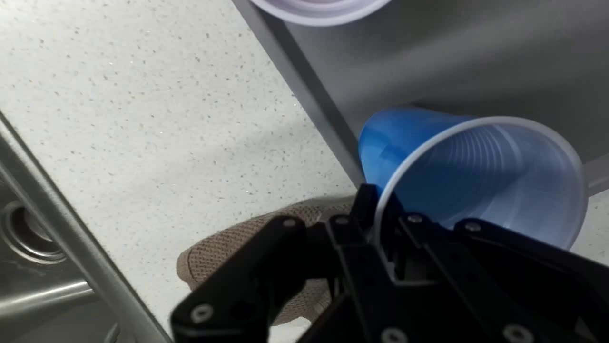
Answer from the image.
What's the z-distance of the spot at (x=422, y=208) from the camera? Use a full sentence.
The depth at the spot at (x=422, y=208) is 21.1 cm.
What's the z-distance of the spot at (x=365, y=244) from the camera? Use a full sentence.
The depth at the spot at (x=365, y=244) is 10.7 cm.
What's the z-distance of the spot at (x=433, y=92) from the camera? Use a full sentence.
The depth at the spot at (x=433, y=92) is 26.9 cm.
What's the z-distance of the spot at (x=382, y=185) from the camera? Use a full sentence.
The depth at the spot at (x=382, y=185) is 15.4 cm.
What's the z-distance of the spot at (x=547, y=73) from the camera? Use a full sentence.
The depth at the spot at (x=547, y=73) is 25.6 cm.
